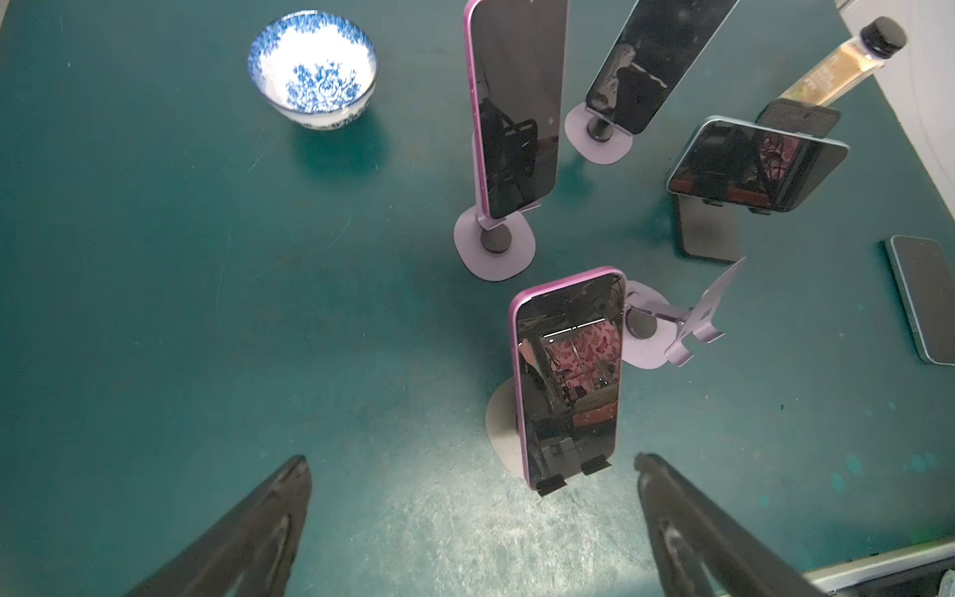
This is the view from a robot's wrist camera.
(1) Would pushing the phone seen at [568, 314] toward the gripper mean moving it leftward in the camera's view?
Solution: yes
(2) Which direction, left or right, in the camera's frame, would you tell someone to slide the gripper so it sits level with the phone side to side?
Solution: right
